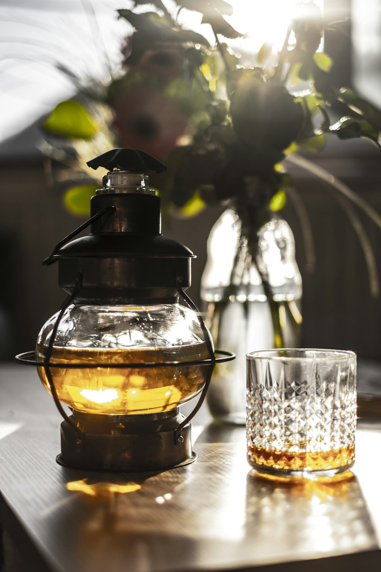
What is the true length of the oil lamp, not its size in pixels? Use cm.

24 centimetres

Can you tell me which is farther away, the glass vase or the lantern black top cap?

the glass vase

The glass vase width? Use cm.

9 centimetres

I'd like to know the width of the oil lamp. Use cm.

14 centimetres

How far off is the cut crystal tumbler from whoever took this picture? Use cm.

67 centimetres

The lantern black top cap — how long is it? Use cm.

6 centimetres

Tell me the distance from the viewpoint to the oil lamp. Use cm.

68 centimetres

